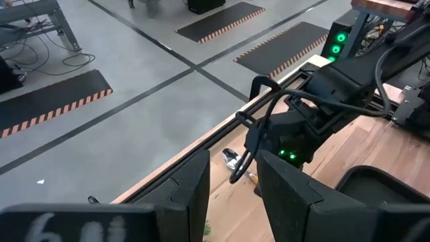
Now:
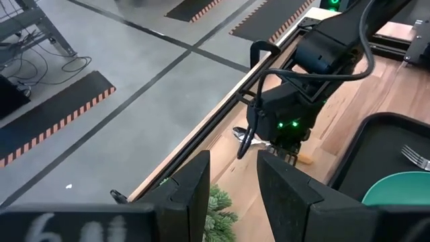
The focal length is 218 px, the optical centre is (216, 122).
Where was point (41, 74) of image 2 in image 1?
[40, 62]
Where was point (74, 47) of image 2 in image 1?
[80, 43]
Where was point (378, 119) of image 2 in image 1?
[361, 172]
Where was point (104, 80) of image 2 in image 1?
[103, 80]
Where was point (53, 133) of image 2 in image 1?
[38, 123]
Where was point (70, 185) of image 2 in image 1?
[42, 181]
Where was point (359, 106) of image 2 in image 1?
[346, 155]
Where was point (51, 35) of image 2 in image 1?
[60, 27]
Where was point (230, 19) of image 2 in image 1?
[236, 47]
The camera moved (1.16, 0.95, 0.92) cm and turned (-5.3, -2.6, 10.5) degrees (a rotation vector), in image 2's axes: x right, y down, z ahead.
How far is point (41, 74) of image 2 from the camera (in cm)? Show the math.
In image 1: (40, 62)
Lens distortion: small
Without the rotation = (40, 62) rotated by (5.3, 2.6, -10.5) degrees = (42, 75)
Disparity in x = 42 − 41 = 1 px, too small to triangulate
Depth ≈ 244.6 cm
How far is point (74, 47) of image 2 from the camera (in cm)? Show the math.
In image 1: (80, 43)
Lens distortion: small
Without the rotation = (80, 43) rotated by (5.3, 2.6, -10.5) degrees = (75, 48)
Disparity in x = 75 − 74 = 1 px, too small to triangulate
Depth ≈ 273.0 cm
